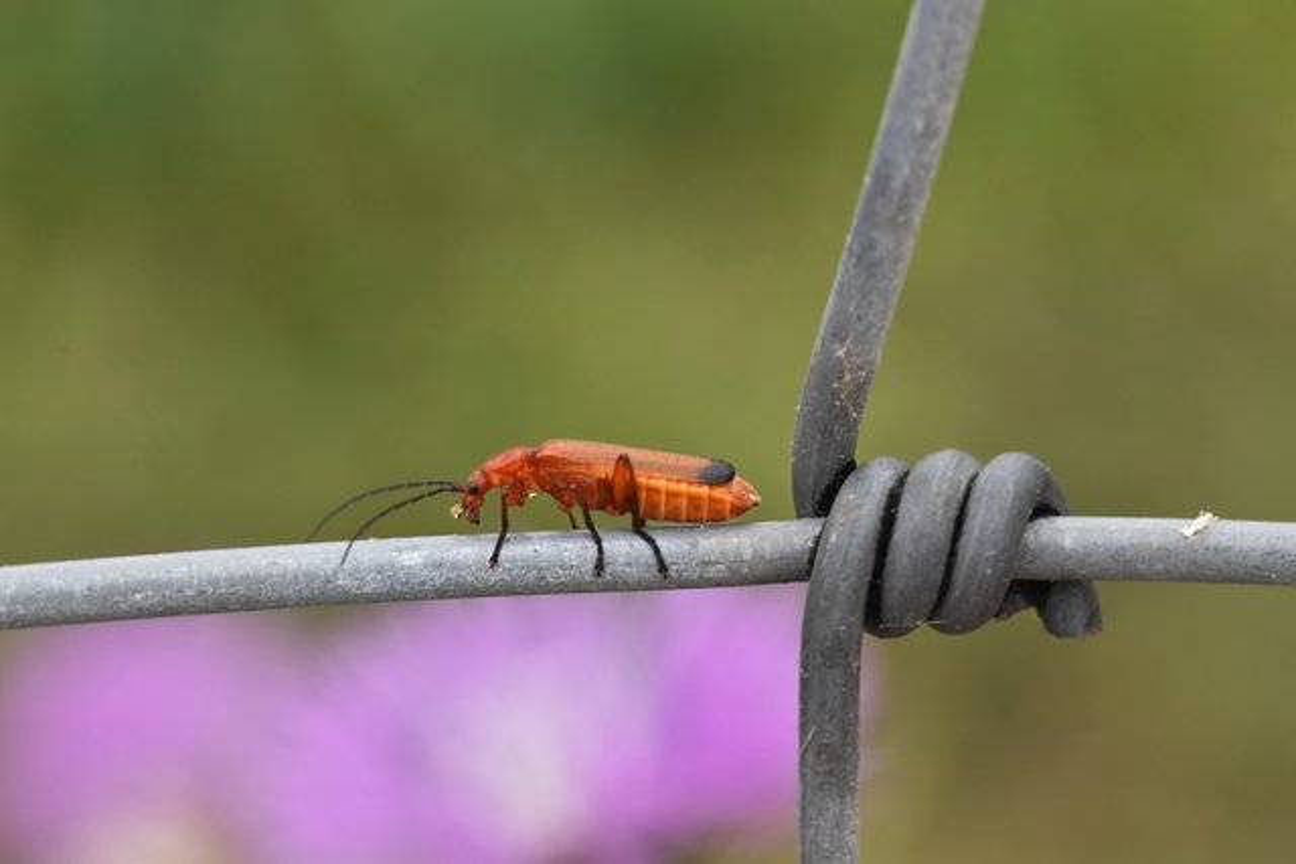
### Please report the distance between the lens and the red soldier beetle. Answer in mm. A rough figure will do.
124

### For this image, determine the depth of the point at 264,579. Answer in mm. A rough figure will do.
106

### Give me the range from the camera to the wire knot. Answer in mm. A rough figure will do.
109

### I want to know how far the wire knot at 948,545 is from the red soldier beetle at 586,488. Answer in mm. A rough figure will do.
20

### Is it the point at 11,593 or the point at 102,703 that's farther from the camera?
point at 102,703

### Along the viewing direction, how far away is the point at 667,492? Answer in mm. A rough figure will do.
118

